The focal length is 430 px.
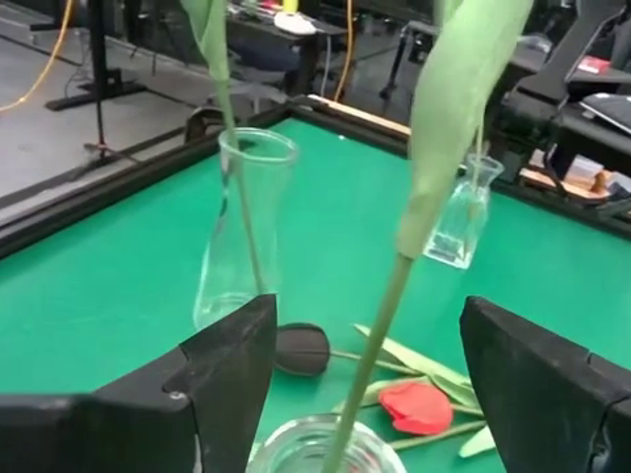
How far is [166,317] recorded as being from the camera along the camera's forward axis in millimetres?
309

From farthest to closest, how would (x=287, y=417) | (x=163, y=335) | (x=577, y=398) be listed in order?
1. (x=163, y=335)
2. (x=287, y=417)
3. (x=577, y=398)

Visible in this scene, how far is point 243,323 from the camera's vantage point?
0.280 feet

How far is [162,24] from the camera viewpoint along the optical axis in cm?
349.7

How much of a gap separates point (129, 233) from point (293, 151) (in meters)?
0.204

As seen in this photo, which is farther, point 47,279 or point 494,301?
point 494,301

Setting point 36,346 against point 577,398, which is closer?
point 577,398

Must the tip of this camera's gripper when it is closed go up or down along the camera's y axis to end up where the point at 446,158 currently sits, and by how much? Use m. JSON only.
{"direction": "up", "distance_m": 0.038}

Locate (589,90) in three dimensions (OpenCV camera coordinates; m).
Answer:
(0.682, -0.365, 1.028)

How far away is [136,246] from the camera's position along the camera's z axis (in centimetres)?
36.8

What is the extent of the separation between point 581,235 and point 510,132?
6.97 inches

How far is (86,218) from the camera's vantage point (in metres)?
0.384

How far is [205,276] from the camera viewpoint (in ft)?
0.959

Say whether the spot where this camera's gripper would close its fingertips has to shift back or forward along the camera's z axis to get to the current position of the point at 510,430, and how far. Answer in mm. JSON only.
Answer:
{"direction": "back", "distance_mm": 29}

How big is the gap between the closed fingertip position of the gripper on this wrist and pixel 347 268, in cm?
29.4

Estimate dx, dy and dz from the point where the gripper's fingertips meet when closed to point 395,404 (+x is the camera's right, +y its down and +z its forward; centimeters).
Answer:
(3.6, 8.6, 15.7)

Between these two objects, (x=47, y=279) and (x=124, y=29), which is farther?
(x=124, y=29)

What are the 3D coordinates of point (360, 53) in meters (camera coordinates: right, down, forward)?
(0.362, -1.450, 3.362)

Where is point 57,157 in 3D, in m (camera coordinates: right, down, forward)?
(-1.231, -0.379, 2.070)

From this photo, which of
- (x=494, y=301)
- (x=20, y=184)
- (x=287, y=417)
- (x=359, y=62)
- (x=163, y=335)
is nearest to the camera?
(x=287, y=417)

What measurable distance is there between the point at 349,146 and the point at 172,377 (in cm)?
62.2

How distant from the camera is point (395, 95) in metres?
3.417

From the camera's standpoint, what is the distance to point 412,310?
371 mm

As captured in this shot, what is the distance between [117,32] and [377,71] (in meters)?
2.262

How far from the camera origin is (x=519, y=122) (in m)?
0.590

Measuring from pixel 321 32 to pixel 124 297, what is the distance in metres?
1.980

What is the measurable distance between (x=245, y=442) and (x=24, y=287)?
295mm
